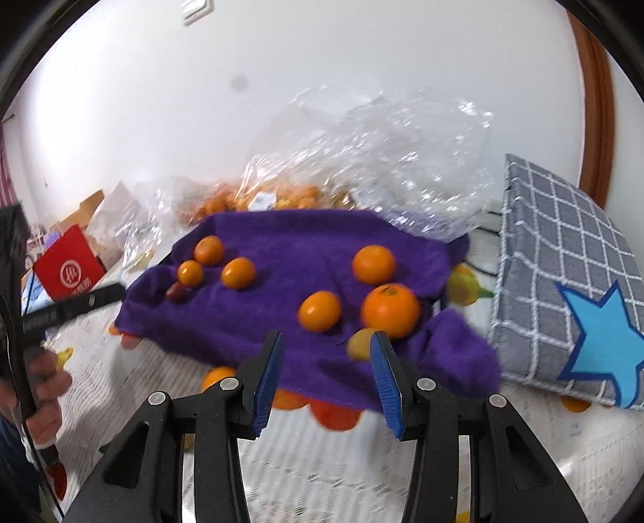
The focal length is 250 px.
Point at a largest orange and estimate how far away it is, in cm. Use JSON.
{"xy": [390, 309], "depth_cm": 17.0}
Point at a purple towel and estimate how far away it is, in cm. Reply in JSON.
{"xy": [300, 253], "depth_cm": 29.7}
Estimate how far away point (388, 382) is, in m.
0.084
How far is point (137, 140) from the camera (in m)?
0.495
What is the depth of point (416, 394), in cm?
7.2
